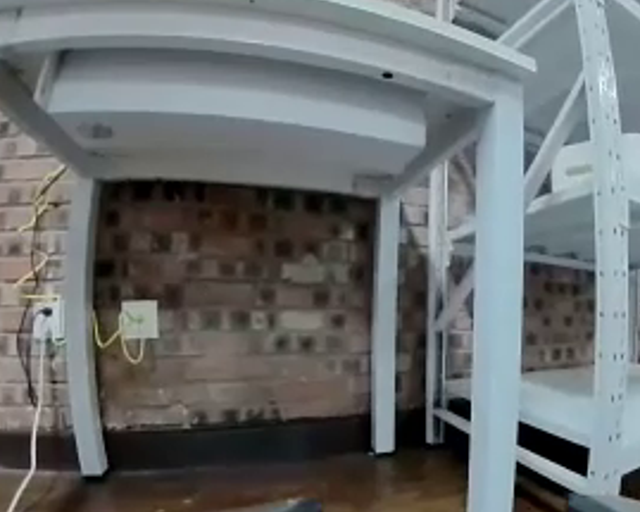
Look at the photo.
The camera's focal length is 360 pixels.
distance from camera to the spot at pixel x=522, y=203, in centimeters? Its depth is about 43.3 cm.
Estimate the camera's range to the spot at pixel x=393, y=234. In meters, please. Maybe 0.923 m.
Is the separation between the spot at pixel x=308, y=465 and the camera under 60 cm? Nope
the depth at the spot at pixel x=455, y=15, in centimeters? It's roughly 111.0 cm from the lens.
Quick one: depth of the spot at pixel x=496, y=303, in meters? 0.412 m.
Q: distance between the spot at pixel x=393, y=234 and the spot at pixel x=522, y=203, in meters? About 0.496 m.
